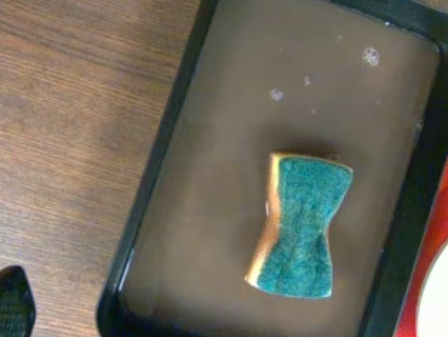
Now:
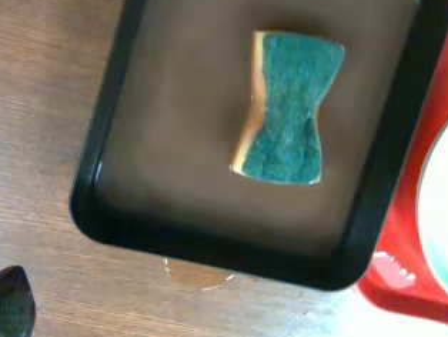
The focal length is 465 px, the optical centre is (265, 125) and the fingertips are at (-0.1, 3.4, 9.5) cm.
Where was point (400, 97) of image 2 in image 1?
[404, 216]
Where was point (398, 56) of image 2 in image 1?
[402, 177]
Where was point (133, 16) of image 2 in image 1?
[165, 135]
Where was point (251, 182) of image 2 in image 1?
[266, 295]
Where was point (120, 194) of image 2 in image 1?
[141, 304]
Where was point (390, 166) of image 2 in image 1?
[399, 278]
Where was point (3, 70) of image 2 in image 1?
[44, 183]
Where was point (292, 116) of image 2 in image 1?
[305, 233]
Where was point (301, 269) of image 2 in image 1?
out of view
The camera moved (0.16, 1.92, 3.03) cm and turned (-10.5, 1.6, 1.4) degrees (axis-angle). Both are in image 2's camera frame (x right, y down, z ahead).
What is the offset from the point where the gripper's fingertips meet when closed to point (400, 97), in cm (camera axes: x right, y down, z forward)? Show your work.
Match in image 1: (404, 216)
Lens distortion: small
With the camera's turn undone = (404, 216) rotated by (10.5, -1.6, -1.4) degrees = (389, 126)
Parallax in y = 126 - 97 = 29 px
Pixels from centre = 126 - 125 = 1 px
Depth = (focal length · move down - pixels from centre · move ahead) / parallax = (465 · 1.92 - 1 · 3.03) / 29 = (892.8 - 3.03) / 29 = 889.77 / 29 = 30.7 cm
Right of the camera = (x - centre x) · depth / focal length = (400 - 265) · 30.7 / 465 = 8.9 cm
Down from the camera = (y - centre y) · depth / focal length = (97 - 125) · 30.7 / 465 = -1.8 cm
From the fingertips = (right, down, depth) - fingertips = (8.9, -1.8, 30.7) - (-0.1, 3.4, 9.5) = (9.0, -5.2, 21.2) cm
Between the fingers? no
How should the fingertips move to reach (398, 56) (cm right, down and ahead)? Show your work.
Match in image 1: (402, 177)
Lens distortion: small
With the camera's turn undone = (402, 177) rotated by (10.5, -1.6, -1.4) degrees = (388, 88)
Parallax in y = 88 - 56 = 32 px
Pixels from centre = 88 - 125 = -37 px
Depth = (focal length · move down - pixels from centre · move ahead) / parallax = (465 · 1.92 - (-37) · 3.03) / 32 = (892.8 - (-112.11)) / 32 = 1004.91 / 32 = 31.4 cm
Right of the camera = (x - centre x) · depth / focal length = (398 - 265) · 31.4 / 465 = 9.0 cm
Down from the camera = (y - centre y) · depth / focal length = (56 - 125) · 31.4 / 465 = -4.7 cm
From the fingertips = (right, down, depth) - fingertips = (9.0, -4.7, 31.4) - (-0.1, 3.4, 9.5) = (9.1, -8.1, 21.9) cm
Between the fingers? no
